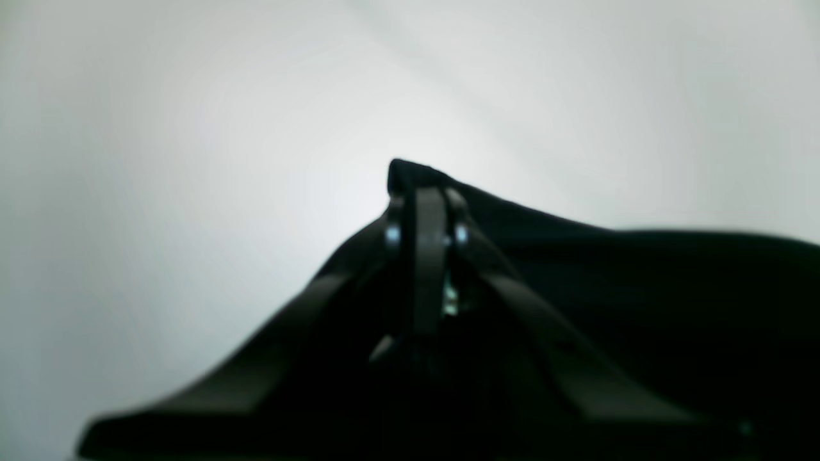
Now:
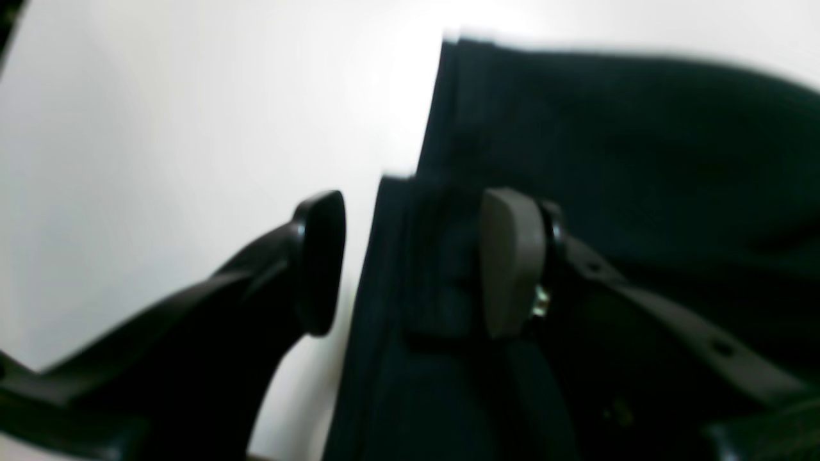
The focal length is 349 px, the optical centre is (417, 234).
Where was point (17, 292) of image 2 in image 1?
out of view
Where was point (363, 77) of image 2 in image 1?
out of view
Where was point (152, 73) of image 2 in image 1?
out of view
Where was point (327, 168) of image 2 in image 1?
out of view
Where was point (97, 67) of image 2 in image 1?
out of view
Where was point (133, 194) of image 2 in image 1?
out of view
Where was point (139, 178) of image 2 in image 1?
out of view
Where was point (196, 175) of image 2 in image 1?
out of view
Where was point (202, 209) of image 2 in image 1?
out of view
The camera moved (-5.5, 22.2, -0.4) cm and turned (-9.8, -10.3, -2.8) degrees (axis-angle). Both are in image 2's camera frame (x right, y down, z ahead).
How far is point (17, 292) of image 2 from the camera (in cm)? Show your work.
Match in image 1: out of view, so can't triangulate
Depth by eye ≈ 19.7 cm
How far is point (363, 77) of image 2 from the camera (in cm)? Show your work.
Match in image 1: out of view, so can't triangulate
Depth by eye ≈ 18.1 cm
